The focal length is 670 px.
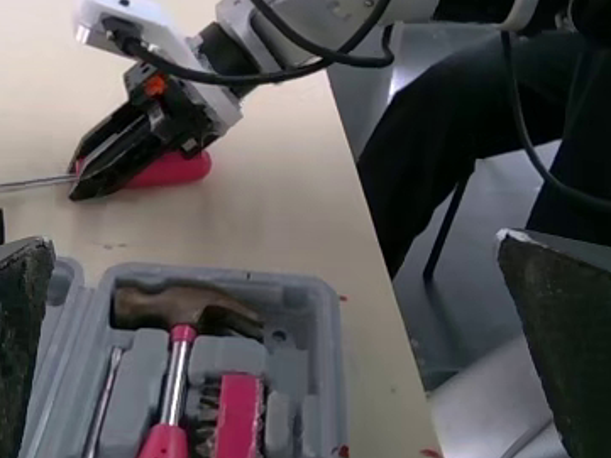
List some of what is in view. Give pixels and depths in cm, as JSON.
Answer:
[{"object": "case", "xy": [317, 306], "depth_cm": 31.9}]

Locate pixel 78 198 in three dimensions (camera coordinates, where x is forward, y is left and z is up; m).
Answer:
(0.392, 0.137, 0.018)

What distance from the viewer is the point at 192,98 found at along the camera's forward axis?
0.372m

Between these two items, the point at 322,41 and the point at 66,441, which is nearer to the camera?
the point at 66,441

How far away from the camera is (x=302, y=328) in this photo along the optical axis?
317mm

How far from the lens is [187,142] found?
0.388m

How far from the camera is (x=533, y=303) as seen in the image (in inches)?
3.97

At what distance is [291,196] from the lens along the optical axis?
0.414 metres

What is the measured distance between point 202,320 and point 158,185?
0.427 ft

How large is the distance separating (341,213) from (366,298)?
66 millimetres

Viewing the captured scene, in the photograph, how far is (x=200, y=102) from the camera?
0.373m

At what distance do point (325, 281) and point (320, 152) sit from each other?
0.117m

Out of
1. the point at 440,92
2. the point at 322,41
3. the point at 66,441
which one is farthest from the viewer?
the point at 440,92

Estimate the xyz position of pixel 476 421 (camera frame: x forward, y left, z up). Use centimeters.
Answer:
(45.4, -10.8, -12.3)

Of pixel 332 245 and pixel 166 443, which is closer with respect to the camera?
pixel 166 443

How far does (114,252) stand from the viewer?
364 mm

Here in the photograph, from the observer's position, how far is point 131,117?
1.271ft

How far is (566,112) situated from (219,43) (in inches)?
27.38
